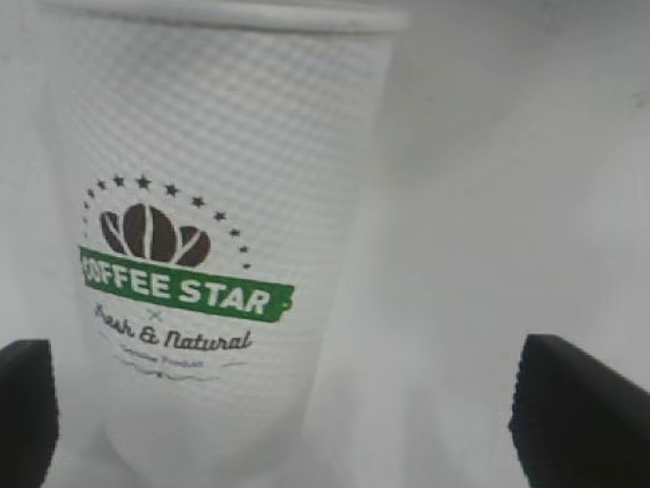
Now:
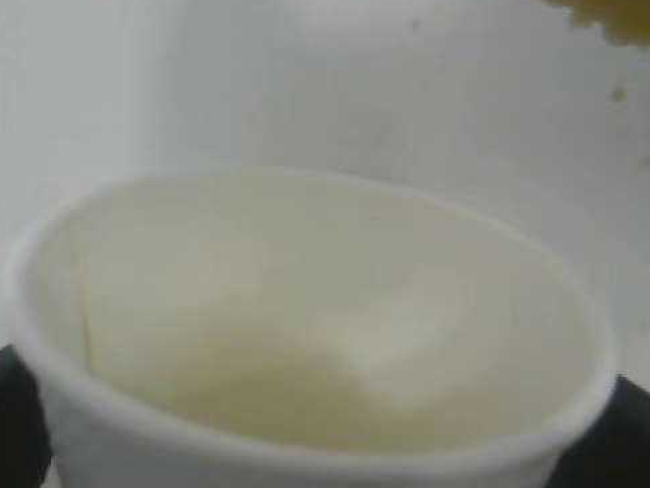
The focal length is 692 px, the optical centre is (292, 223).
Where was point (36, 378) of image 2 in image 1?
on the gripper
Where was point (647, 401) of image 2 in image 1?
on the gripper
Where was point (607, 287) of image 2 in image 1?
[477, 87]
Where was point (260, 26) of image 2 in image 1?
out of view
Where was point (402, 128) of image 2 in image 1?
out of view
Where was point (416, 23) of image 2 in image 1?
out of view
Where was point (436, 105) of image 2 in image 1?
out of view
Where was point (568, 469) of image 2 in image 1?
on the gripper
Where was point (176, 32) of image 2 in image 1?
out of view
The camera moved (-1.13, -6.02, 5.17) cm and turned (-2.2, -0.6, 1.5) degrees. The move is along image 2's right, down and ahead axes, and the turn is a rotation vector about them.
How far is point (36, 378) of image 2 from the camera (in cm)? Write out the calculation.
Same point in image 1: it moves with the camera, so can't triangulate
Depth ≈ 10.5 cm
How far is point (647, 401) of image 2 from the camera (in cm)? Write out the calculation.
Same point in image 1: it moves with the camera, so can't triangulate
Depth ≈ 9.5 cm
